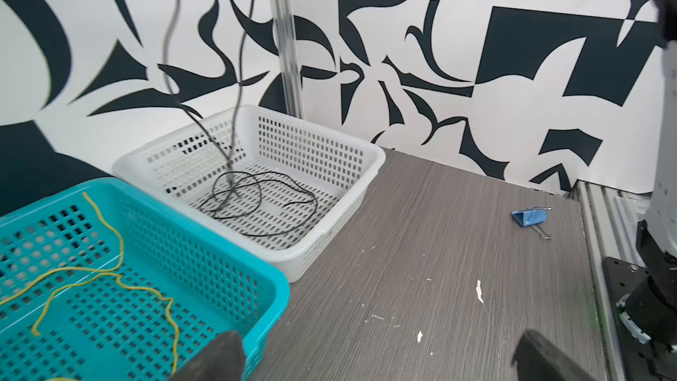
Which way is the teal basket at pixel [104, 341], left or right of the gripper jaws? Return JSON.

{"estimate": "left"}

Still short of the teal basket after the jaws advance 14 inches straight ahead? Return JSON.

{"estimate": false}

